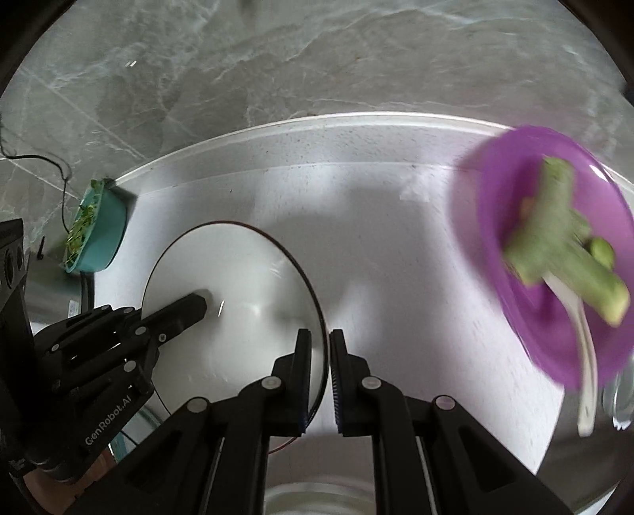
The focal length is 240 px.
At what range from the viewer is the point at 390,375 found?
18.4 cm

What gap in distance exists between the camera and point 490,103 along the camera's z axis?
12.2 cm

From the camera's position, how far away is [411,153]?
8.08 inches

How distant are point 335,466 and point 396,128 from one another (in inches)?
12.47

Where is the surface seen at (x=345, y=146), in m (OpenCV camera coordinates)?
(0.030, -0.126, 0.219)

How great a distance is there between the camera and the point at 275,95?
0.17m

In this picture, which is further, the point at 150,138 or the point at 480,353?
the point at 150,138

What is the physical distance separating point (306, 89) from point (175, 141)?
0.20 m

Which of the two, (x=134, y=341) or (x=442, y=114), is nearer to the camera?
(x=134, y=341)

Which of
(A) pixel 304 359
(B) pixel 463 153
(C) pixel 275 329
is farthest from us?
(B) pixel 463 153

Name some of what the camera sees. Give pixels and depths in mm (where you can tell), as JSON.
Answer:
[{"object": "purple plate", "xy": [532, 313]}, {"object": "teal bowl", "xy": [99, 230]}, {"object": "white counter", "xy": [377, 198], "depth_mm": 223}]

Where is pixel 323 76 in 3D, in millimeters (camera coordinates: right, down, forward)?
(6, -157, 149)

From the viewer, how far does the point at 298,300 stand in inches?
5.64

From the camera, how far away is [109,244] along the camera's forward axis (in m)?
0.34

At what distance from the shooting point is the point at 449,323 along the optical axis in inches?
7.05

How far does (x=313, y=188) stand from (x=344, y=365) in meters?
0.20

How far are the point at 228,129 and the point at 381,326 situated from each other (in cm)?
25.9

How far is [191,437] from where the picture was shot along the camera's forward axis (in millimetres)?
50
